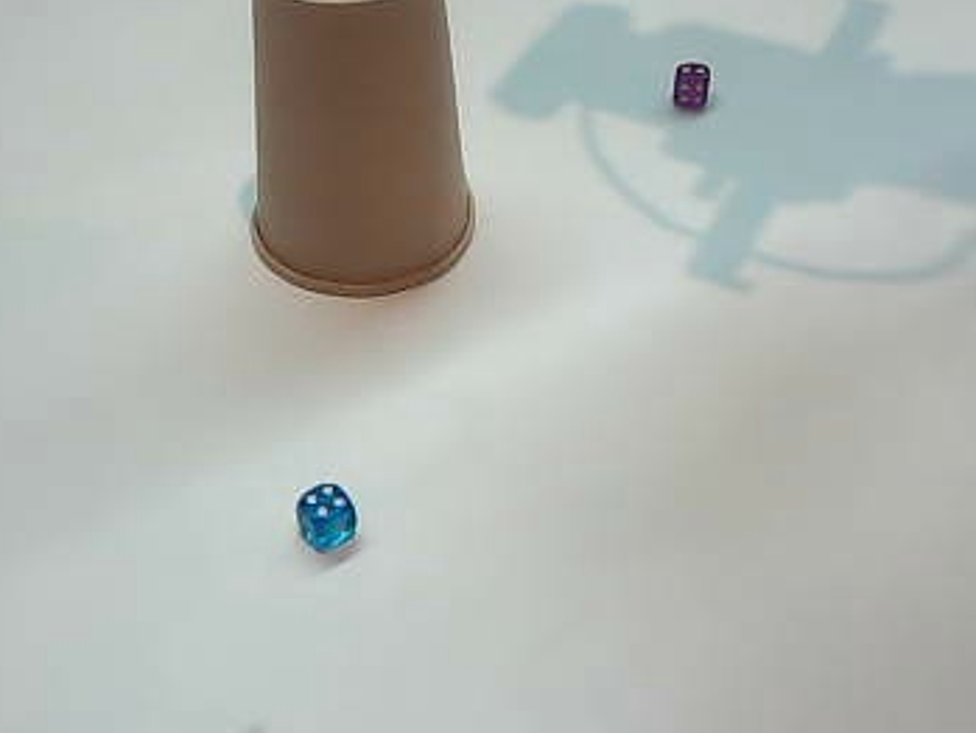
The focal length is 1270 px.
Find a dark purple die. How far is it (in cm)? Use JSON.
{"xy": [694, 82], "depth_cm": 45.0}
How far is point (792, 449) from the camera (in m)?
0.334
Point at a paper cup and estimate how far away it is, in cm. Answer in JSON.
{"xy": [362, 104], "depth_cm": 35.0}
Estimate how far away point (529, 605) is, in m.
0.302
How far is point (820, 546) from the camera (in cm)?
31.0
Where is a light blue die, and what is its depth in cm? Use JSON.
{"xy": [325, 521], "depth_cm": 31.1}
